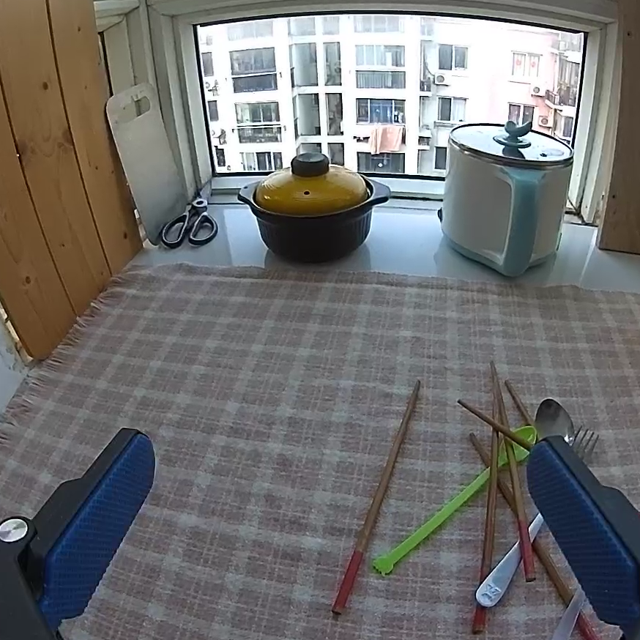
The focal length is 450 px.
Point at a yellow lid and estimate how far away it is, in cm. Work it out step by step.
Pixel: (316, 187)
Edges: (259, 183), (366, 183)
Size in pixels = 366 - 259 = 107 px
Actual size ≈ 13.9 cm
Depth = focal length × actual size / size in pixels = 450 × 13.9 / 107 = 58.5 cm
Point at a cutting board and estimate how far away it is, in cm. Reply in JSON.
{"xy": [133, 111], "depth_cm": 57.1}
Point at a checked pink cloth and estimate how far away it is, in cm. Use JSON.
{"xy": [267, 386], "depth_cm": 41.2}
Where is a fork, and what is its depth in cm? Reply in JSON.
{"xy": [490, 590], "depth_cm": 24.0}
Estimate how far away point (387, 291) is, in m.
0.522
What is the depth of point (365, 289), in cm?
52.6
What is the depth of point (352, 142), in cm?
72.6
